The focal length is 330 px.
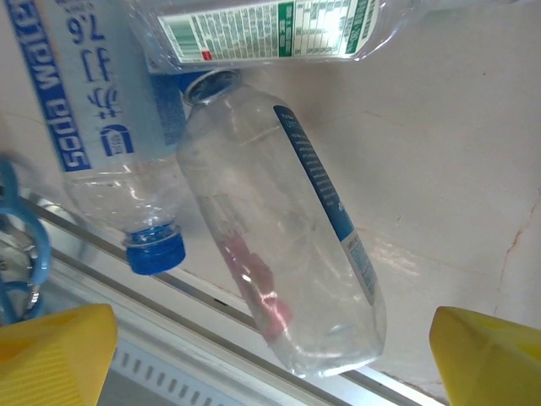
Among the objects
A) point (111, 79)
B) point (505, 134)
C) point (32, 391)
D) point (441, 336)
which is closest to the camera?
point (32, 391)

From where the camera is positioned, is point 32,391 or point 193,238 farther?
point 193,238

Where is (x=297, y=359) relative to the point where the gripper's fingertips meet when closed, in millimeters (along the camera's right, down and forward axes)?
(10, 32, 44)

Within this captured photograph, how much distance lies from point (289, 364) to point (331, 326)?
0.03 metres

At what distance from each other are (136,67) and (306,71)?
0.267 feet

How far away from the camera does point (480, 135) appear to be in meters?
0.16

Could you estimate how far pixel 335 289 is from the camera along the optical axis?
137 mm

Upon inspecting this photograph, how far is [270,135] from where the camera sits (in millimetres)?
135

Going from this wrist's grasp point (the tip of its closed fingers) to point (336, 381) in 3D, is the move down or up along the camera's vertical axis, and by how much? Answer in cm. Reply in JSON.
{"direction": "down", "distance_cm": 9.1}

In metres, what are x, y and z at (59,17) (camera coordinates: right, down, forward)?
(-0.082, -0.073, 0.129)

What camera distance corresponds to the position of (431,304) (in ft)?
0.64

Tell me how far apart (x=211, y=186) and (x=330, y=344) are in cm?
8.3

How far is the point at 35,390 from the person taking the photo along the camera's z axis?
64 millimetres

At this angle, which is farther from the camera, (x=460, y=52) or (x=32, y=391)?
(x=460, y=52)

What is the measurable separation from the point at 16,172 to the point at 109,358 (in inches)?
7.53

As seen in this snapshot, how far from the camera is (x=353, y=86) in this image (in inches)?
6.55

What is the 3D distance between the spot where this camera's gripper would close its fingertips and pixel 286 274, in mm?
46

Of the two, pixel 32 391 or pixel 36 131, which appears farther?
pixel 36 131

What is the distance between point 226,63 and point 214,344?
19.8 cm

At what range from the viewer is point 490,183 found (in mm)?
167

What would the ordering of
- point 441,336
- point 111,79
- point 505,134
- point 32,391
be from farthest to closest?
point 505,134
point 111,79
point 441,336
point 32,391

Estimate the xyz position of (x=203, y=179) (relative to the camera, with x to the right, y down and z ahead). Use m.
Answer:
(-0.029, -0.010, 0.145)

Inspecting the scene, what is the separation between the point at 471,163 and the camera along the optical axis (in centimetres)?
16.6

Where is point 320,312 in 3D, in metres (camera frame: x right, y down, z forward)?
(0.022, 0.046, 0.139)

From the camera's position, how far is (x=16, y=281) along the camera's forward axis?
260mm

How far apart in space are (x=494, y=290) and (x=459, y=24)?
5.56 inches

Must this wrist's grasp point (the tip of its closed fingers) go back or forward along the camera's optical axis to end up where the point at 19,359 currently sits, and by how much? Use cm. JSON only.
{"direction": "back", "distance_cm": 3.2}
